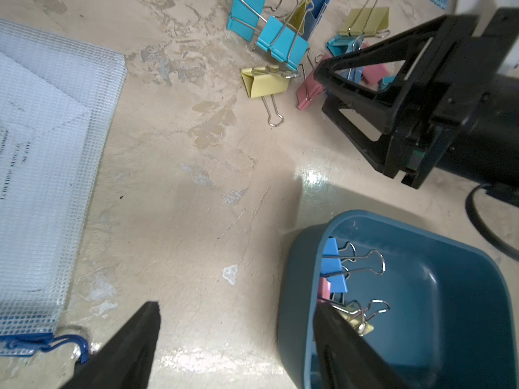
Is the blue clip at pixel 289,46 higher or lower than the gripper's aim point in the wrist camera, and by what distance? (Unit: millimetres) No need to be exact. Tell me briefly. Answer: 109 mm up in the wrist view.
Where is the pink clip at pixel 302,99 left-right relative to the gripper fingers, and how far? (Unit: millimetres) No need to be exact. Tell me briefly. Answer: Approximately 75 mm right.
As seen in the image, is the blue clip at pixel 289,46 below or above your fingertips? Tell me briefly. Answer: The blue clip at pixel 289,46 appears above the fingertips in the image.
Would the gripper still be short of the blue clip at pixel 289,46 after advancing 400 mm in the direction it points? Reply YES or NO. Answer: NO
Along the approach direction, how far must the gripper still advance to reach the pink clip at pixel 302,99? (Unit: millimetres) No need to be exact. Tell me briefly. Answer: Around 213 mm to go.
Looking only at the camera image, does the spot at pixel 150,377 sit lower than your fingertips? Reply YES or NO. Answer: YES.
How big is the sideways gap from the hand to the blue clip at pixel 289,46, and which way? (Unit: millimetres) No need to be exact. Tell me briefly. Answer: About 51 mm right, I think.
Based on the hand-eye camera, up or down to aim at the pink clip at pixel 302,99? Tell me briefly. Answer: Up, in the camera frame.
